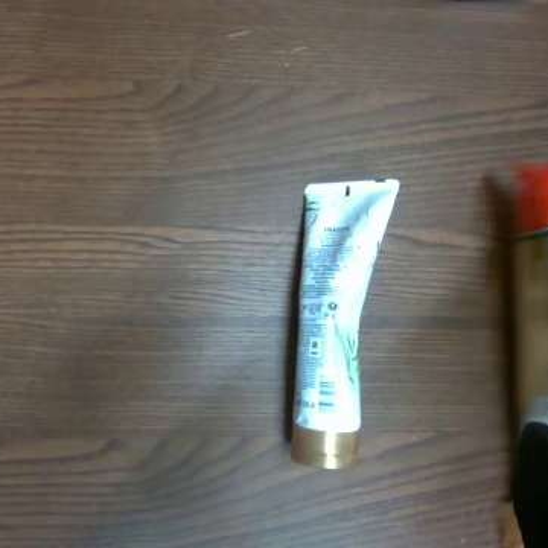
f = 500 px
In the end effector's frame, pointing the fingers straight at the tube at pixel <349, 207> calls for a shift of 0.078 m right and 0.046 m down.
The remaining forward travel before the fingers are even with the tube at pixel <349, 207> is 0.286 m.
